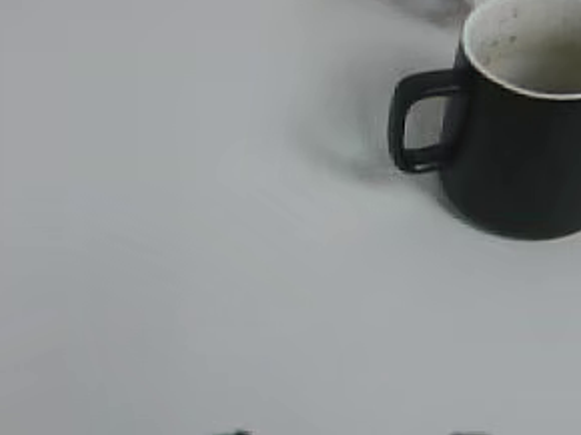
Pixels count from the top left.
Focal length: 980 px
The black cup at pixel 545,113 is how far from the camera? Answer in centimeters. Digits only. 42.0
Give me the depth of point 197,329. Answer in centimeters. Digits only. 44.4
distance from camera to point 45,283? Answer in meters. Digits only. 0.466
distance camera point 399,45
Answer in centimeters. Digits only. 58.3
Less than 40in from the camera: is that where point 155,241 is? yes
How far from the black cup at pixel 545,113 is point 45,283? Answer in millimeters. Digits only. 241
